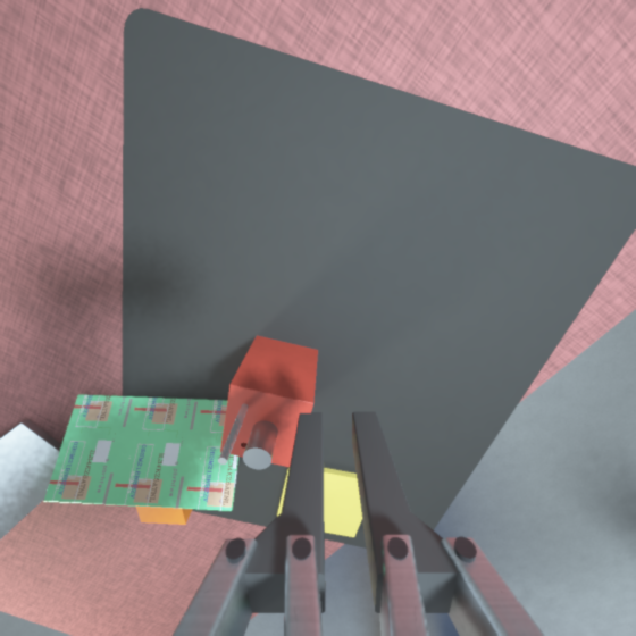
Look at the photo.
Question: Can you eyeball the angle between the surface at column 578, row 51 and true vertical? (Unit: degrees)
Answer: 90

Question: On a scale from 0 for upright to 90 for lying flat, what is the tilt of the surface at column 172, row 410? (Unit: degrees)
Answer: 47

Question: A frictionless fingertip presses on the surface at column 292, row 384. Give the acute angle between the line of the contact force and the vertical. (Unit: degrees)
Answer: 90

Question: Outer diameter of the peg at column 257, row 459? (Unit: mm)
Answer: 18

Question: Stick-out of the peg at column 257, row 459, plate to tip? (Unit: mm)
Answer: 24

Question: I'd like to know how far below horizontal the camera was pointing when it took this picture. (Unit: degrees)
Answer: 68

